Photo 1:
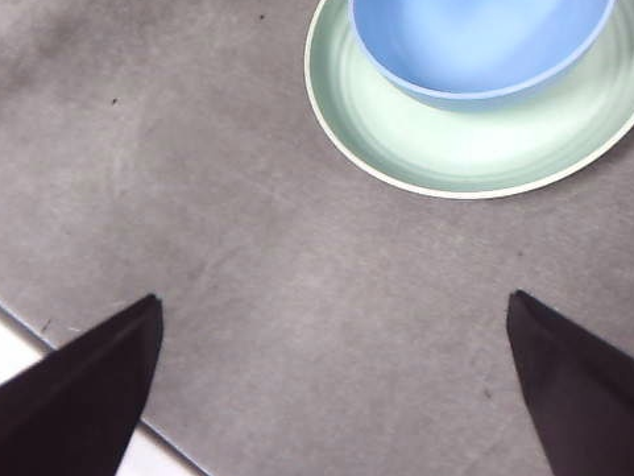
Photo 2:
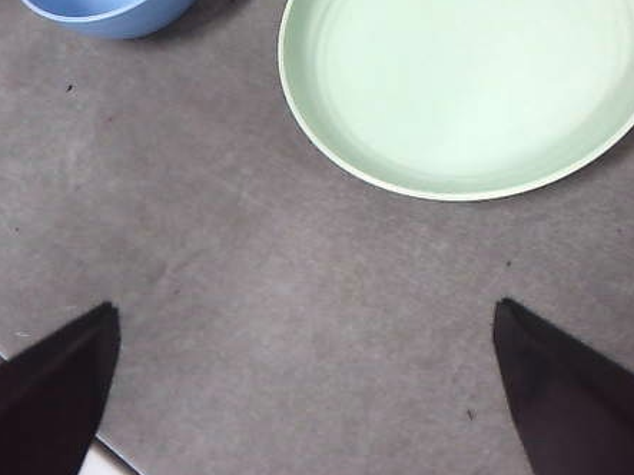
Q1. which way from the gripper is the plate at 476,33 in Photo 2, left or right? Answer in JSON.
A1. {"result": "right"}

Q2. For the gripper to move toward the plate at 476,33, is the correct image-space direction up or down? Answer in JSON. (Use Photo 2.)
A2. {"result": "up"}

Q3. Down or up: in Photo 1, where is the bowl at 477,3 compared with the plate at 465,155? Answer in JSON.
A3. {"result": "up"}

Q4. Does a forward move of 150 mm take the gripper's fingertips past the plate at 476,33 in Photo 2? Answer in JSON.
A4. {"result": false}

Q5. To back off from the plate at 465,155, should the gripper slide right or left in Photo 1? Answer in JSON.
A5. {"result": "left"}

